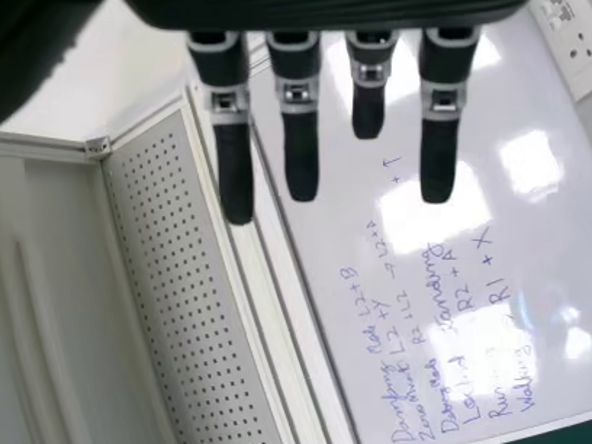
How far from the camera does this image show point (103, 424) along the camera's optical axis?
70.1 cm

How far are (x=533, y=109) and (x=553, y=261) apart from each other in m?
0.172

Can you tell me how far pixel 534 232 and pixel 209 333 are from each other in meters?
0.464

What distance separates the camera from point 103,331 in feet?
2.536

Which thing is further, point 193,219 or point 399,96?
point 193,219

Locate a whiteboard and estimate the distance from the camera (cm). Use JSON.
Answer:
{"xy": [479, 276], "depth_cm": 61.7}

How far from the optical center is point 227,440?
0.766 m

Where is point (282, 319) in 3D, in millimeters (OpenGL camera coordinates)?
(-19, -131, -727)

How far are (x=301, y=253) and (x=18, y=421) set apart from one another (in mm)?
422

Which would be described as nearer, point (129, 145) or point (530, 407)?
point (530, 407)

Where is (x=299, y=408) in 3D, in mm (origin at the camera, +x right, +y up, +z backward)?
(3, -249, -710)

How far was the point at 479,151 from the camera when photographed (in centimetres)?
60.2

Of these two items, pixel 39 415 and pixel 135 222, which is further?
pixel 135 222

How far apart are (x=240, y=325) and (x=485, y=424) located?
34.8cm

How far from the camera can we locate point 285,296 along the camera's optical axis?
0.728m

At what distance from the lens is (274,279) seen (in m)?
0.736

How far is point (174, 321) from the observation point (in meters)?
0.812

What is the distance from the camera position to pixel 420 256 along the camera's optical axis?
654 millimetres
